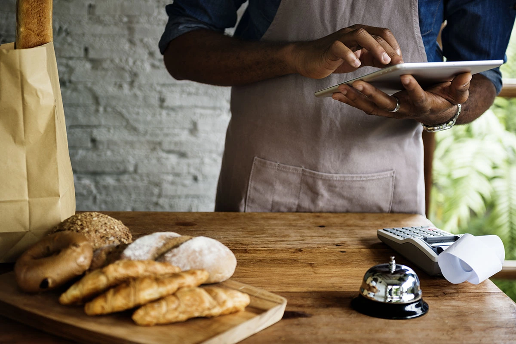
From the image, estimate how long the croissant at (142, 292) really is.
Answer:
0.127 m.
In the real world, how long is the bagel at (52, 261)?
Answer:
0.089 m.
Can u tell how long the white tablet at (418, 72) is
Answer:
0.253 m.
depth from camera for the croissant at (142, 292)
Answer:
0.696 m.
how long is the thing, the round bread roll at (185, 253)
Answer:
0.121 m.
